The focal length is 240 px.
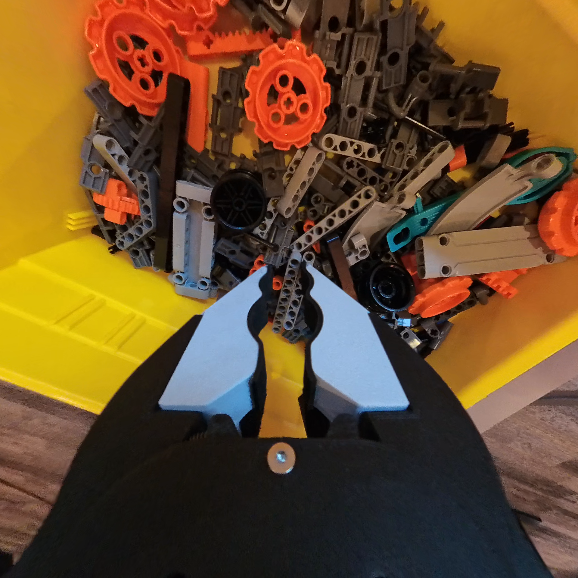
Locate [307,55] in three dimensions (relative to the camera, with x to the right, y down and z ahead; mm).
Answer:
(9, -109, 113)

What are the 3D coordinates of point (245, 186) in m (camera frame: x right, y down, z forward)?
(-0.023, -0.054, 0.128)

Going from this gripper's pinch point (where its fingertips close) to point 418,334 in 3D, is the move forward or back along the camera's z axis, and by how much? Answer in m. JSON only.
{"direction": "forward", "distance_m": 0.040}

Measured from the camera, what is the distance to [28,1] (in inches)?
3.25

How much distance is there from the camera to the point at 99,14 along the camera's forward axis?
3.86 inches

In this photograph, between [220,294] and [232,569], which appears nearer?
[232,569]

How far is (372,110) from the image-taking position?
11.7 centimetres

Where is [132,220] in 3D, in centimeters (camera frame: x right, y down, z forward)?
(-9.7, -4.2, 15.1)

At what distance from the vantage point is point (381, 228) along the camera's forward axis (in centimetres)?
14.3

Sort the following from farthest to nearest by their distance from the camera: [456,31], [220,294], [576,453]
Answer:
1. [576,453]
2. [220,294]
3. [456,31]

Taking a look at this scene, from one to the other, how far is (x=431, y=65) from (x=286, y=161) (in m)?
0.076

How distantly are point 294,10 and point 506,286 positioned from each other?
0.596 ft

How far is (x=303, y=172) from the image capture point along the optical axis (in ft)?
0.433

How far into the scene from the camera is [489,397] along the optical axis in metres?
0.232

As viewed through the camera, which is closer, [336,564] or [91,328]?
[336,564]

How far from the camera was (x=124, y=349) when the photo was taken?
0.409 ft

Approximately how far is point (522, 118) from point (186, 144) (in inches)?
6.85

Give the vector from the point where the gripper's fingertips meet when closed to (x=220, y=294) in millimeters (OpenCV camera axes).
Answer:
(-50, 18, 26)

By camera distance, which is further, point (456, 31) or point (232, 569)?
point (456, 31)

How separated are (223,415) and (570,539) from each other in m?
3.477

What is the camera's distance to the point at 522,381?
0.219 metres

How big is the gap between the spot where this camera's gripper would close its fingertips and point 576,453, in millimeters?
2242

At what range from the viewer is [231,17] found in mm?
111

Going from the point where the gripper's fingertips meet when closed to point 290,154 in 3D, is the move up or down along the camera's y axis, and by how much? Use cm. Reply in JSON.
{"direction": "up", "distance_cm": 6.4}

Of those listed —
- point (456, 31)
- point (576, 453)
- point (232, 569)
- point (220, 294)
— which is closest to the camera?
point (232, 569)

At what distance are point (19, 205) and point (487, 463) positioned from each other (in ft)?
0.647

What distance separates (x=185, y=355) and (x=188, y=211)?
0.096 metres
